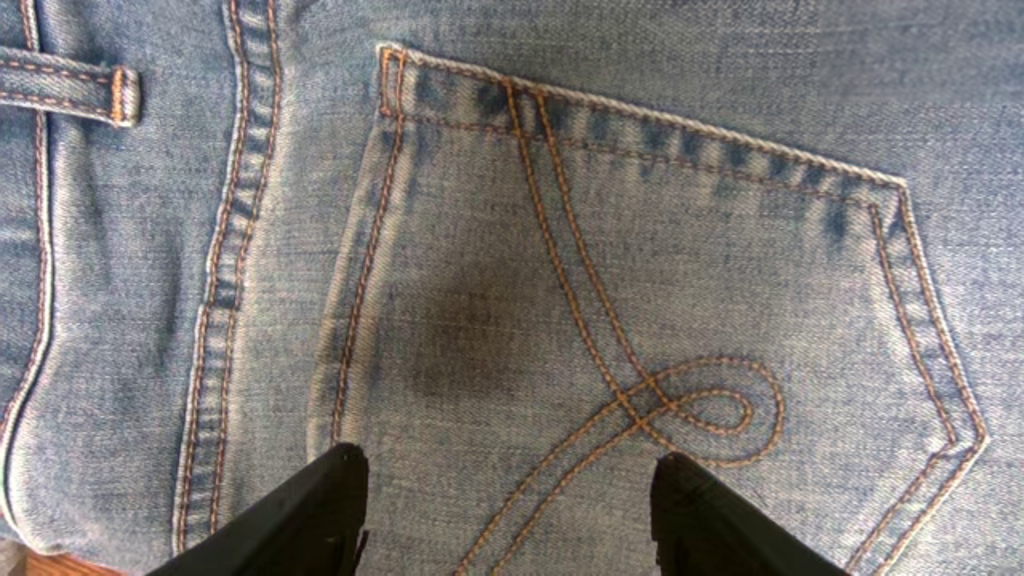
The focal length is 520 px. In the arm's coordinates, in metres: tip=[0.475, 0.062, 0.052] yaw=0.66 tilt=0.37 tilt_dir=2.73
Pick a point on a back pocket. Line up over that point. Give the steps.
Back pocket: pixel (642, 304)
Going straight down, the gripper lands at: (522, 438)
Gap right in the image ≈ 0.023 m
Gap up in the image ≈ 0.029 m
Image right, in the arm's axes = (cos(yaw), sin(yaw)) = (cos(0.66), sin(0.66)) = (0.790, 0.613)
Image up, in the arm's axes = (-sin(yaw), cos(yaw)) = (-0.613, 0.790)
Move = gap right × image right + gap up × image up = 0.023 × (0.790, 0.613) + 0.029 × (-0.613, 0.790) = (0.000, 0.037) m
Target = tip + move = (0.475, 0.062) + (0.000, 0.037) = (0.475, 0.099) m
Distance to move = √(0.000² + 0.037²) = 0.037 m
Lined up before the move (within 0.02 m)? 0.037 ≥ 0.02, so no
